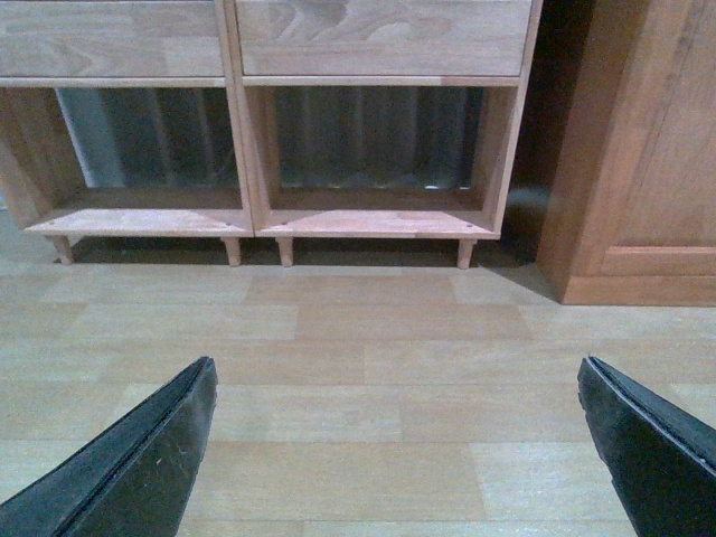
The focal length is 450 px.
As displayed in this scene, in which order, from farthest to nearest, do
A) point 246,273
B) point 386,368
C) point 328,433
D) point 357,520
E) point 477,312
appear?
point 246,273 > point 477,312 > point 386,368 > point 328,433 > point 357,520

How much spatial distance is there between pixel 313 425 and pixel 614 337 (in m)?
0.63

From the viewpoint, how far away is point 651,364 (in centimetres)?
82.1

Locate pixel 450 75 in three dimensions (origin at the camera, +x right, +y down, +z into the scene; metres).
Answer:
(0.189, -0.403, 0.903)

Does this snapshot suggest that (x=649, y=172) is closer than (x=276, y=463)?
No

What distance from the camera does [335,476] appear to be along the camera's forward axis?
2.173 feet

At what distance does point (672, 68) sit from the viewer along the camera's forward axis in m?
0.78

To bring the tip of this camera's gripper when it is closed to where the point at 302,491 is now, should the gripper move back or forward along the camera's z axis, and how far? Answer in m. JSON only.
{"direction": "forward", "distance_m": 0.538}

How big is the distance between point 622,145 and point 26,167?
1.29m

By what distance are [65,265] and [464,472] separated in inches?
43.04

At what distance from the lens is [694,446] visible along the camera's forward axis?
0.232 feet

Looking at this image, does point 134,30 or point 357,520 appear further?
point 134,30

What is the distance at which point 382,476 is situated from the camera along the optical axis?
663 millimetres

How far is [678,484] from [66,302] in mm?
1195

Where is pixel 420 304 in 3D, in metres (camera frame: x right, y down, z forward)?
(0.141, 0.072, 1.009)

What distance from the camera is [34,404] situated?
76.9 cm

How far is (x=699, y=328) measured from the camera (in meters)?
0.89

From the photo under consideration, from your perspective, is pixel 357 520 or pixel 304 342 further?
pixel 304 342

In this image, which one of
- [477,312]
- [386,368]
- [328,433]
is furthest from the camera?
[477,312]

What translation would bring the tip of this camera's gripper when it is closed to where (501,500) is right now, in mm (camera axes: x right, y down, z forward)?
(197, 301, 527)

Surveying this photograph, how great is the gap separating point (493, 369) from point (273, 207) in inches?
26.54

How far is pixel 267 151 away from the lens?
108.9 centimetres

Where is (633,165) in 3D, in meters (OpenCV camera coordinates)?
(0.538, -0.211, 0.860)

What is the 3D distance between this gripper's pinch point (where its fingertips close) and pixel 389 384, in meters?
0.74

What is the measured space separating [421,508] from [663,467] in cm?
61.9

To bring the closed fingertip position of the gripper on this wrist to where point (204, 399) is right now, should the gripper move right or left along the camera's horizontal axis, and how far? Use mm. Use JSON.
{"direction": "left", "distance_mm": 40}

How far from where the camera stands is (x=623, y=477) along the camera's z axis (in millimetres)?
85
